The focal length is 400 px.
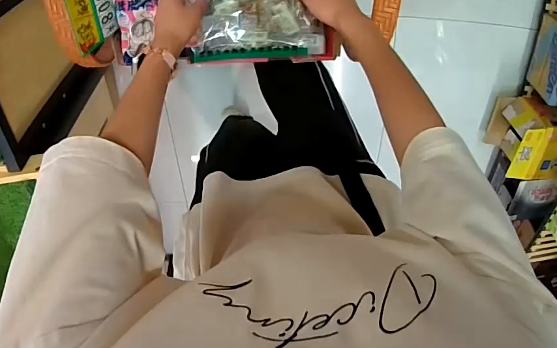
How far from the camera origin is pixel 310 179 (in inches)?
23.97

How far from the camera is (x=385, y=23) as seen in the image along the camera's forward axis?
0.570 m

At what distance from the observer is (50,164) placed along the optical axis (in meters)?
0.312

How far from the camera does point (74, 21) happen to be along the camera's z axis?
515 millimetres

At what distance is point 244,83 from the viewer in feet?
4.331

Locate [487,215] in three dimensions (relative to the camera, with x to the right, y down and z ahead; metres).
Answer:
(0.173, 0.033, 0.294)

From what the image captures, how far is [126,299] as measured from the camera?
289mm

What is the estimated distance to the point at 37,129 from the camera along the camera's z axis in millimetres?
747

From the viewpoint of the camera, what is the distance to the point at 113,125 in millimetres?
399

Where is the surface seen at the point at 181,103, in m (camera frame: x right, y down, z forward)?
(-0.335, -0.250, 1.358)

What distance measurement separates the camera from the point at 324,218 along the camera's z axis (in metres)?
0.549

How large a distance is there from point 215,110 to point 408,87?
1017 mm

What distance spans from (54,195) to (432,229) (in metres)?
0.312

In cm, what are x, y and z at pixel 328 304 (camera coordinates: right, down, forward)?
(3.7, 9.0, 26.8)
